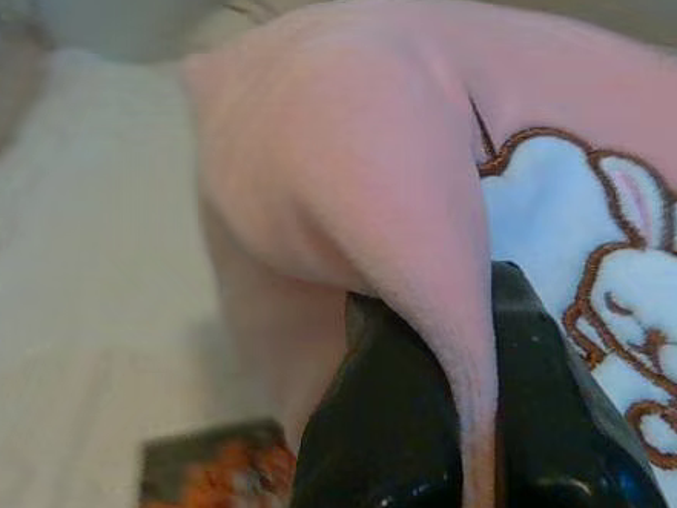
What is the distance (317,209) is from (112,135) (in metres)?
0.861

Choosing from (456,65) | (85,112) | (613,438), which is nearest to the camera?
(613,438)

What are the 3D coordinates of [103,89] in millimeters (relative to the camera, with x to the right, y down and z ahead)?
(-339, -238, 933)

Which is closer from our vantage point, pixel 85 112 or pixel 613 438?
pixel 613 438

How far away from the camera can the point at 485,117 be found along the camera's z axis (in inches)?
4.92

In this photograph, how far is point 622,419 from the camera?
0.063 meters

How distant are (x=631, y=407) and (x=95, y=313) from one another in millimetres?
523

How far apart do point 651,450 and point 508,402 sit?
1.75 inches

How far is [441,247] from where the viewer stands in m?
0.072

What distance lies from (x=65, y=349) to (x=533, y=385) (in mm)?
513

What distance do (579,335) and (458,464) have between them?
0.177 ft

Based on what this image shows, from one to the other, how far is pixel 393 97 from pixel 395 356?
49mm

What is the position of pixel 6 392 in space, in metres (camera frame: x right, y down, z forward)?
(-0.235, 0.098, 0.475)

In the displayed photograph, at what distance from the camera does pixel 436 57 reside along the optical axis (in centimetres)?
12.5

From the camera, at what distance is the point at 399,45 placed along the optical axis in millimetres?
121

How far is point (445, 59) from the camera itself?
5.01 inches

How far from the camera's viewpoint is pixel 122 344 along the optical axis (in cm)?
51.7

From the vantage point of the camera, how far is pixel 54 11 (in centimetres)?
90.1

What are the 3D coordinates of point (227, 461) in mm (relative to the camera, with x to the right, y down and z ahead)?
(-69, 131, 412)

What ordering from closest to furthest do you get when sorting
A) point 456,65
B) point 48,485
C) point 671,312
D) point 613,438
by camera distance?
point 613,438, point 671,312, point 456,65, point 48,485

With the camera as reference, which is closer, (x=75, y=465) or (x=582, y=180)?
(x=582, y=180)

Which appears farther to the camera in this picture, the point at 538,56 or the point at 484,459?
the point at 538,56

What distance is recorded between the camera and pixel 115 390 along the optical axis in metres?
0.474
